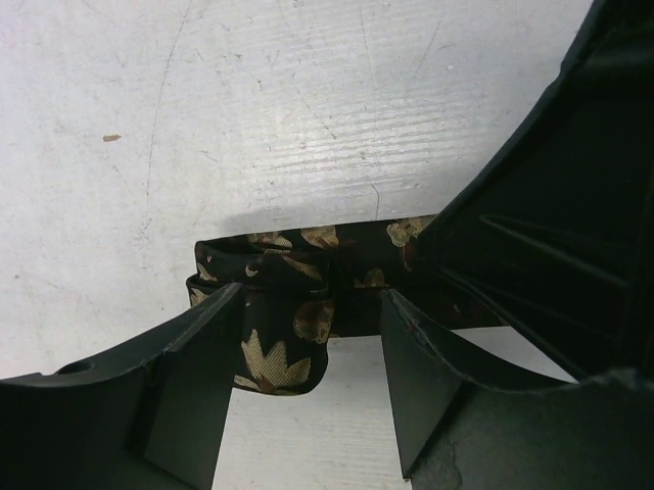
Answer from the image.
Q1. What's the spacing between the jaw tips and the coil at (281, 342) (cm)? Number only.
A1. 3

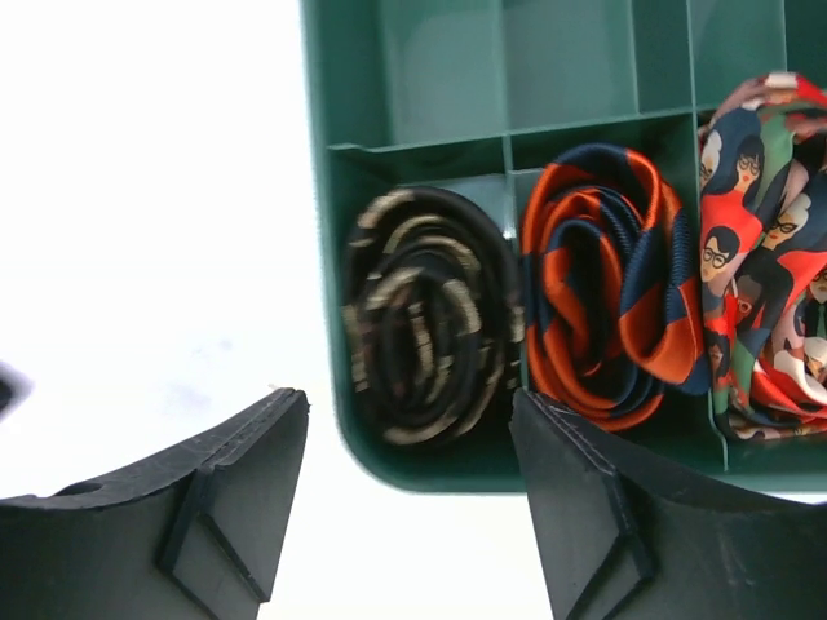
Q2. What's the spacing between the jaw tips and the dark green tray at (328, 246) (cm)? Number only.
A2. 5

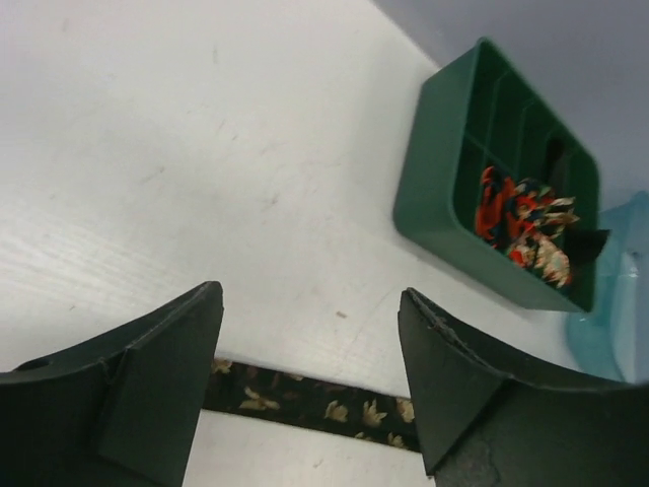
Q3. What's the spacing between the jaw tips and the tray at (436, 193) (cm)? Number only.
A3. 26

